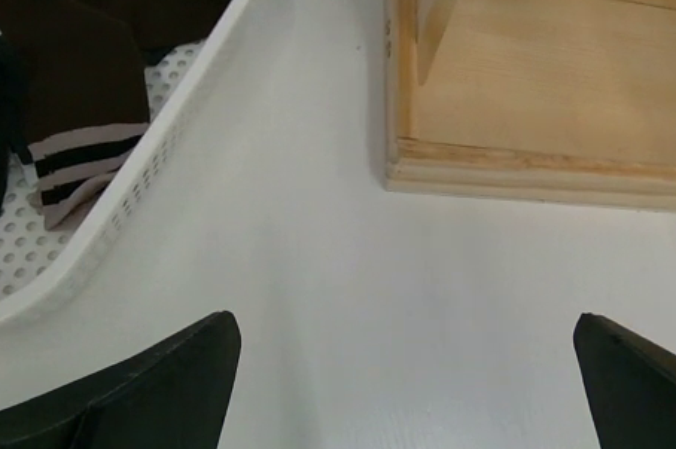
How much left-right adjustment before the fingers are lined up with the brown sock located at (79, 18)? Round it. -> left: 22 centimeters
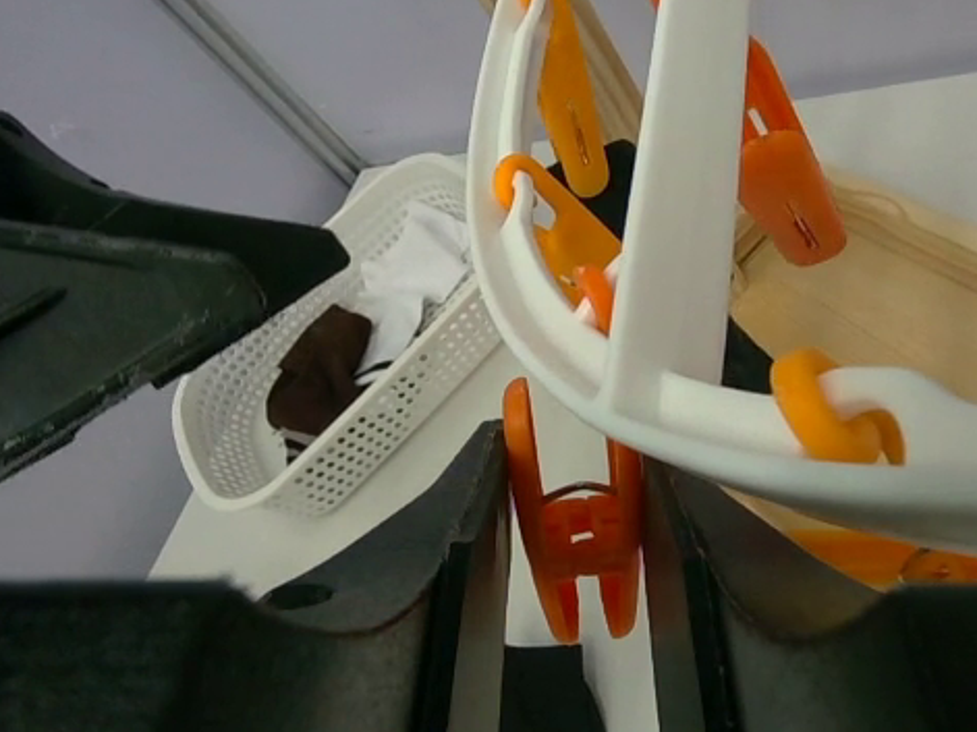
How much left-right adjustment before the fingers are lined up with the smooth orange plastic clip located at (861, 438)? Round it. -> right: 3 centimeters
